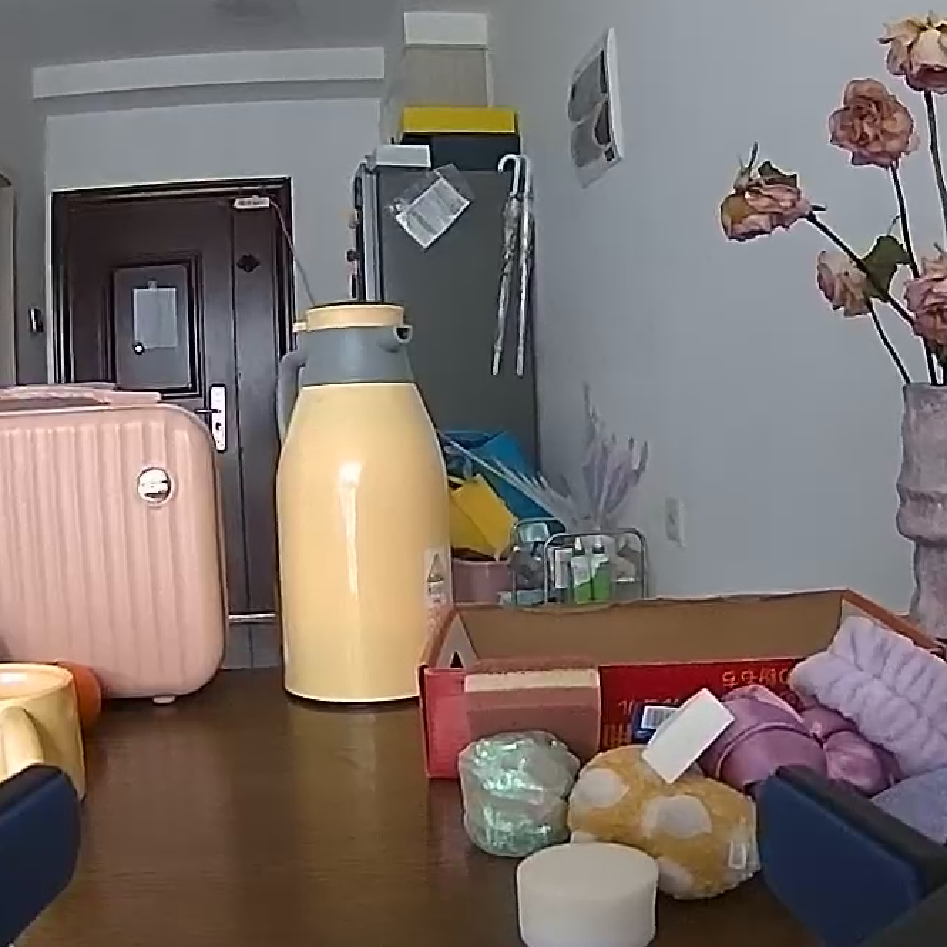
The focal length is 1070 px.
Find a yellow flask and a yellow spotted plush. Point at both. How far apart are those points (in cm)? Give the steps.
Yellow flask: pixel (359, 511), depth ≈ 81.9 cm
Yellow spotted plush: pixel (657, 816), depth ≈ 45.7 cm
Offset in the image plane ≈ 20.5 cm
Depth offset = 81.9 − 45.7 = 36.2 cm
Total distance = √(offset in the image plane² + depth offset²) = √(20.5² + 36.2²) = 41.6 cm
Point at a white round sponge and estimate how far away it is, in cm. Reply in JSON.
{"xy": [588, 902], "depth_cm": 40.6}
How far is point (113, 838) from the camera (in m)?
0.554
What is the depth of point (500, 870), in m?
0.503
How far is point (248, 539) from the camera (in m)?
5.126
